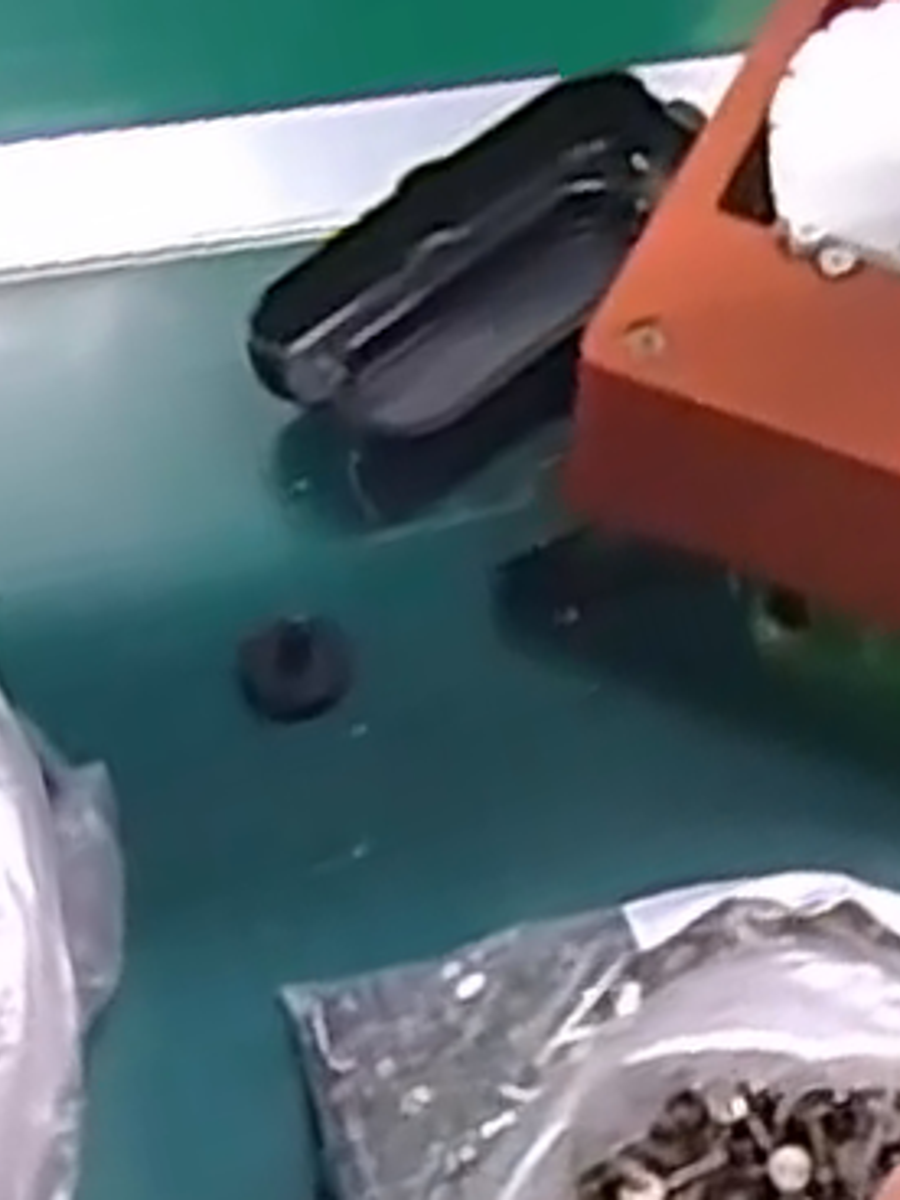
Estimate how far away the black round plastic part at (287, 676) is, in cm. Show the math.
Edge pixels: (234, 669), (354, 669)
Real span ≈ 2.2 cm
Apparent span = 354 − 234 = 120 px
Focal length ≈ 2190 px
Depth = focal length × real span ÷ apparent span = 2190 × 2.2 ÷ 120 = 40.1 cm
